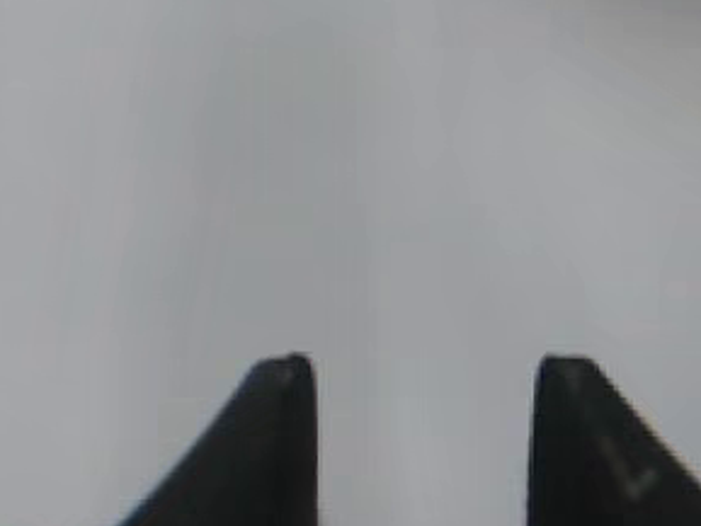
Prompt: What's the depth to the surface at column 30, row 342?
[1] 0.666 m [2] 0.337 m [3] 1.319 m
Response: 2

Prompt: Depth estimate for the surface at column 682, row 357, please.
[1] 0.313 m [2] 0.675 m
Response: 1

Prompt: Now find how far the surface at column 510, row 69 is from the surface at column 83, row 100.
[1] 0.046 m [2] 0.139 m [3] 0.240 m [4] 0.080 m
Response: 2

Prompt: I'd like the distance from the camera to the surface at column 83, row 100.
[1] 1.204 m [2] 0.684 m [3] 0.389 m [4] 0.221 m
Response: 3

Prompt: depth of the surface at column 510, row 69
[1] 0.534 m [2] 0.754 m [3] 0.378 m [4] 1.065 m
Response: 3

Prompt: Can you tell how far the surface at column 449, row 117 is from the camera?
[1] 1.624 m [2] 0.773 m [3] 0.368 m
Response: 3

